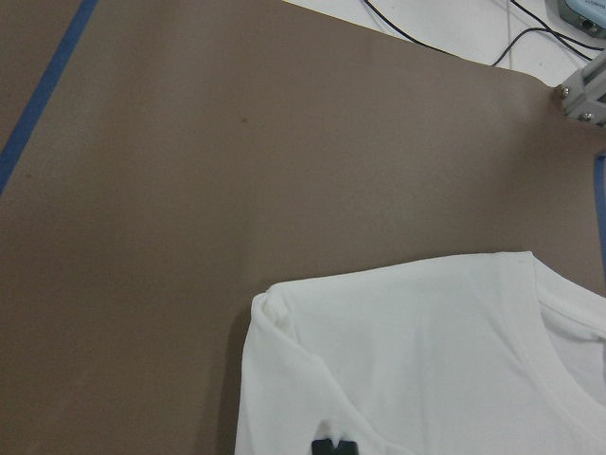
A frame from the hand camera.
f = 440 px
1. In the actual world, point 482,140 is how far from point 105,366? Tell me briefly.
About 29.4 centimetres apart.
2. depth of point 20,274
Tell me briefly.
That's 22.5 centimetres.
3. From where the camera sits, does point 482,140 lie nearer than point 395,318? Yes or no?
No
4. checking depth order, point 159,49 or point 124,391 nearer the camera? Tell me briefly.
Closer: point 124,391
5. depth of point 441,126
Tell me briefly.
Its depth is about 33.0 centimetres.
6. please estimate depth for point 105,366
Tell me briefly.
Close to 21.9 centimetres.
7. I want to know how far point 441,126 is from point 20,274. Tell me briefly.
Roughly 28.8 centimetres in a straight line.
